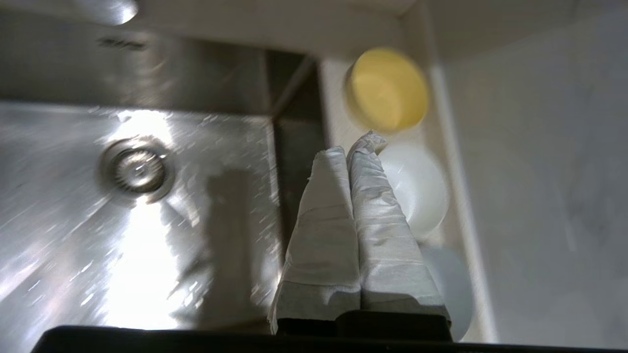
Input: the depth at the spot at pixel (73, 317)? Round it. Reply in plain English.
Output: The distance between the lens and the spot at pixel (73, 317) is 45cm.
